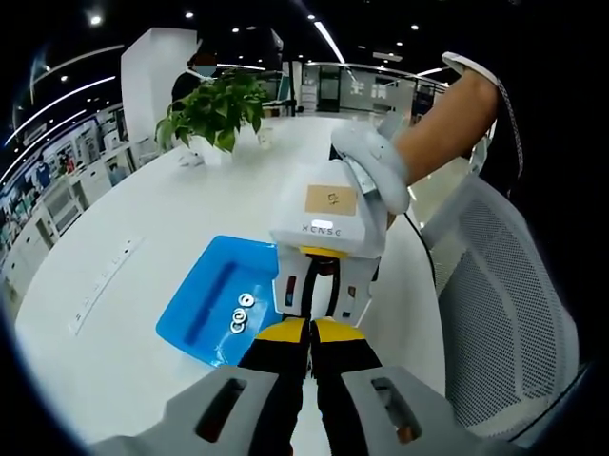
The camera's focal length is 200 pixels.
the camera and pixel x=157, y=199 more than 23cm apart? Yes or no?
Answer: yes
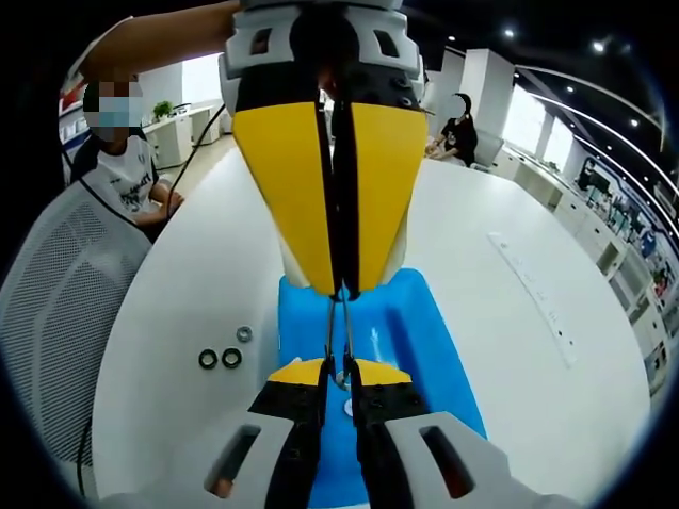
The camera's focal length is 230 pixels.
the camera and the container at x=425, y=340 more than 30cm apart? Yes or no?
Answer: no
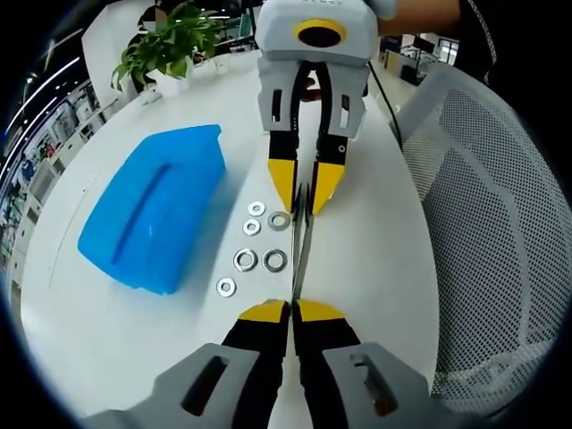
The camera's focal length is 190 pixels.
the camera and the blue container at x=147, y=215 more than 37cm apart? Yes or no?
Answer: no
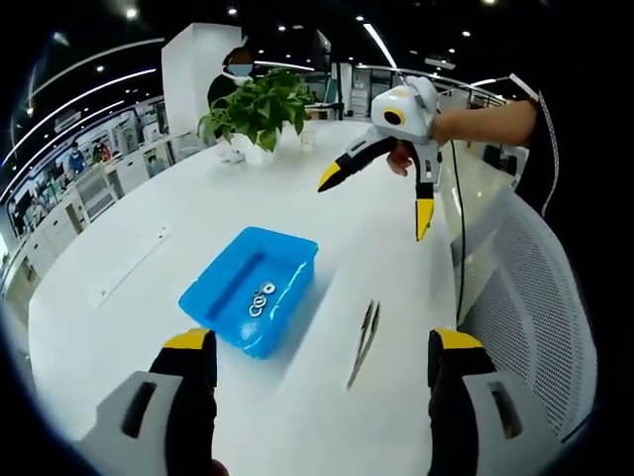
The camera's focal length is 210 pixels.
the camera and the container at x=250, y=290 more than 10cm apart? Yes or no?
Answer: yes
